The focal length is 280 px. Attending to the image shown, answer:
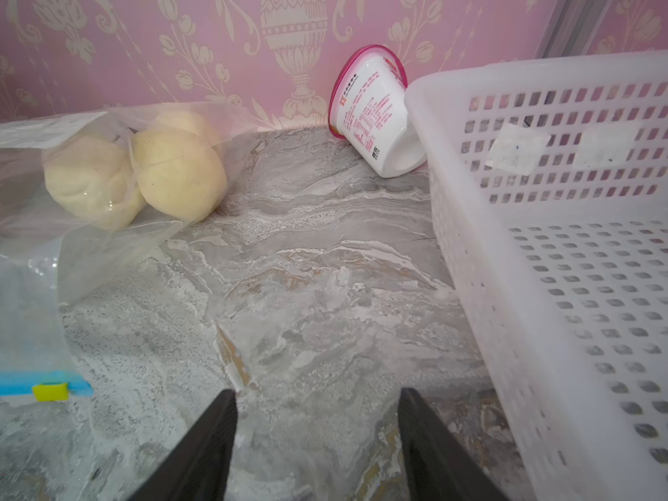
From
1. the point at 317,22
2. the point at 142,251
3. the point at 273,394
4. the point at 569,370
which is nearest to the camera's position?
the point at 569,370

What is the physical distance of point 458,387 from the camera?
17.1cm

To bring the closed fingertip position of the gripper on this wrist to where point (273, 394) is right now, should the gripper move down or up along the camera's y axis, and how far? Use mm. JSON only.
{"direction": "down", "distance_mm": 33}

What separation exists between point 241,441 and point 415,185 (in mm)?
254

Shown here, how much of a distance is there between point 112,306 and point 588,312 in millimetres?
341

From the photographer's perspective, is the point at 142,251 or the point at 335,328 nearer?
the point at 335,328

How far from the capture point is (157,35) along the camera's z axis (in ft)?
1.08

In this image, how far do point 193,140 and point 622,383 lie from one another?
1.091ft

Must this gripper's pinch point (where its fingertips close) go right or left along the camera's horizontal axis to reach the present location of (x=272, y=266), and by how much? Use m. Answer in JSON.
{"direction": "left", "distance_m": 0.047}

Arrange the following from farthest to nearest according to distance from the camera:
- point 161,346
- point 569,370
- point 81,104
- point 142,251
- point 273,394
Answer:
1. point 81,104
2. point 142,251
3. point 161,346
4. point 273,394
5. point 569,370

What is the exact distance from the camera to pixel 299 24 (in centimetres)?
33.6

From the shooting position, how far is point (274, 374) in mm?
179

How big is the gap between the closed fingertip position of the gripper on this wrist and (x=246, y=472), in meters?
0.09

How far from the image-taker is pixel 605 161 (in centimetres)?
23.0

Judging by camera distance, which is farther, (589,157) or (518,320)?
(589,157)

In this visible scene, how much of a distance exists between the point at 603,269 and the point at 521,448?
0.463 ft

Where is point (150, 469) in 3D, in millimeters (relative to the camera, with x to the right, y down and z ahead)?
(-101, 112, 148)

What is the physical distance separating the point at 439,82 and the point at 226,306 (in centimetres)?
21.1

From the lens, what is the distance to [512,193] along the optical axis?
237mm

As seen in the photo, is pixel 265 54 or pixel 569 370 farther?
pixel 265 54

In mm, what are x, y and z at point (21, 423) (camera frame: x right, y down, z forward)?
(-196, 101, 164)

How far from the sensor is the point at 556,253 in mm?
224

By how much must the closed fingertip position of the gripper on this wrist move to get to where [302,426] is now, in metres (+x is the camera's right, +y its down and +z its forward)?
(-0.012, 0.044, 0.065)

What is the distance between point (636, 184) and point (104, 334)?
16.79 inches

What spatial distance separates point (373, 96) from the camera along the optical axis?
27.8 centimetres

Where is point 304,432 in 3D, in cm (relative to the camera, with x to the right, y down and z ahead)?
(-1.7, 9.5, 15.9)

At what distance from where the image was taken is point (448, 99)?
0.19 meters
